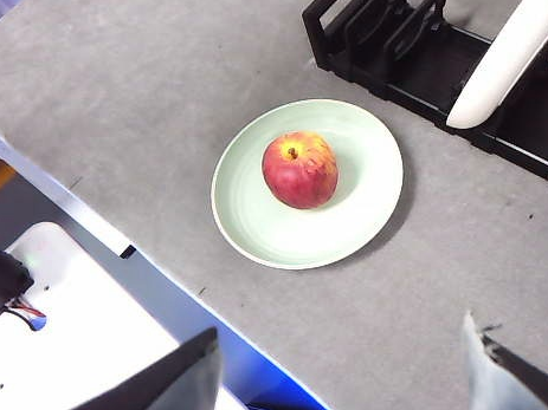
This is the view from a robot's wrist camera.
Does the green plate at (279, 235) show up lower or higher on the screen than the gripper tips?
higher
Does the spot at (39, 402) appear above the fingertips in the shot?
no
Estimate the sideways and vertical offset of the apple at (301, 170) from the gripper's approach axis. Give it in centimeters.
4.0 cm to the left, 4.6 cm down
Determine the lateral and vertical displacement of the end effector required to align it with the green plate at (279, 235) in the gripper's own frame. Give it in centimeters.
6.5 cm to the left, 11.9 cm down
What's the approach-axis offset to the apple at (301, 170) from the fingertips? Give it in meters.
0.366 m
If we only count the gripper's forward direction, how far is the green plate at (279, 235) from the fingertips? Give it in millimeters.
388 mm
